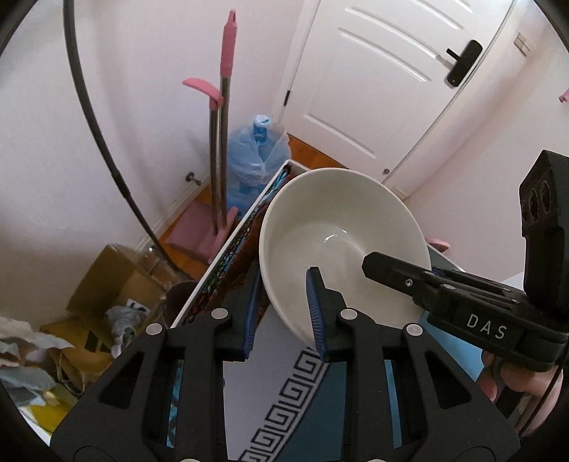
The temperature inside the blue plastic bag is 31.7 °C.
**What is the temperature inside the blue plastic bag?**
The temperature inside the blue plastic bag is 31.7 °C.

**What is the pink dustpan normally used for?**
It is used for collecting swept-up dust and dirt.

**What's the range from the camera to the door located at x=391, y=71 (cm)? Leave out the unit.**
73.3

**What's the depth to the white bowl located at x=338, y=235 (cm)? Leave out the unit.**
16.8

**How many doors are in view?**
One door.

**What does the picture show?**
A black gripper is at a plain white round container above a patterned surface, with cleaning tools, a blue plastic bag and a white door behind it.

